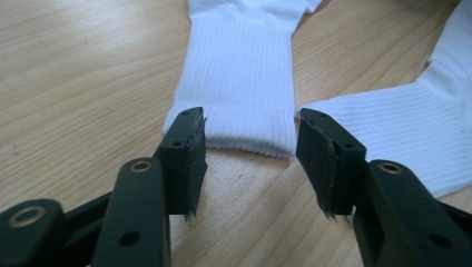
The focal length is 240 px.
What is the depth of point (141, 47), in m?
0.159
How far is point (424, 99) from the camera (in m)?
0.155
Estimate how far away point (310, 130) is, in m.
0.093
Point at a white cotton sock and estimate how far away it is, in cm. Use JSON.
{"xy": [236, 81], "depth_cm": 14.1}
